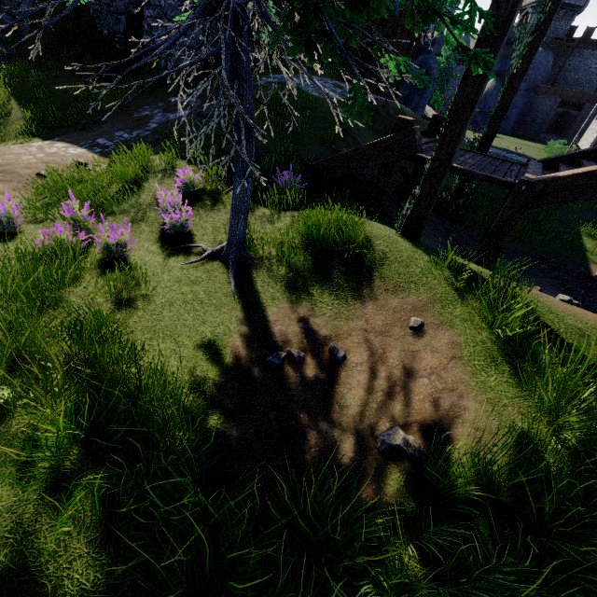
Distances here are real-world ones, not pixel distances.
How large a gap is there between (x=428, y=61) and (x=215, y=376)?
128ft

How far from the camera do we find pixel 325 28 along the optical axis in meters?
2.02

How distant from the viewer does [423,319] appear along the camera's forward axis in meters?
4.17

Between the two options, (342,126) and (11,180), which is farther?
(342,126)

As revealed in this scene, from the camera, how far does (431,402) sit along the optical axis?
332 cm

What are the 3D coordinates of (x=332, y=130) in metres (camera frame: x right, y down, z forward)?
(1.21, -5.97, 10.58)

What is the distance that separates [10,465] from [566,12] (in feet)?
209

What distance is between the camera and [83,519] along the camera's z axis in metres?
2.05

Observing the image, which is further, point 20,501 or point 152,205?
point 152,205

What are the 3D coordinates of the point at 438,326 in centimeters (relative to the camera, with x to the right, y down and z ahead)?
(191, 37, 407)

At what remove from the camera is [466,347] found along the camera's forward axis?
3779 mm

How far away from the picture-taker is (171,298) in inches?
175

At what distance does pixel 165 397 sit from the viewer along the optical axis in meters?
2.70

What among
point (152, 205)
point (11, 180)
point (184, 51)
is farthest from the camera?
point (184, 51)

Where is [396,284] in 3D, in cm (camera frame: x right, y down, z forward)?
(153, -21, 464)

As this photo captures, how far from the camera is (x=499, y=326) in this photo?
3887 millimetres

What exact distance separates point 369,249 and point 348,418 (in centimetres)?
297

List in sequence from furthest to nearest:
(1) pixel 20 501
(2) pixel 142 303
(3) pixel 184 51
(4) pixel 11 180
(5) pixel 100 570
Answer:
1. (3) pixel 184 51
2. (4) pixel 11 180
3. (2) pixel 142 303
4. (1) pixel 20 501
5. (5) pixel 100 570

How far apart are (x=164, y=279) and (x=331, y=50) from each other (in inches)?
153

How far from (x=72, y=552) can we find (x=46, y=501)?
425 mm

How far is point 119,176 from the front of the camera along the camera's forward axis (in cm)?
680

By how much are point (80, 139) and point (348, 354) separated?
11.7 meters

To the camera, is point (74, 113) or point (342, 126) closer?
point (342, 126)
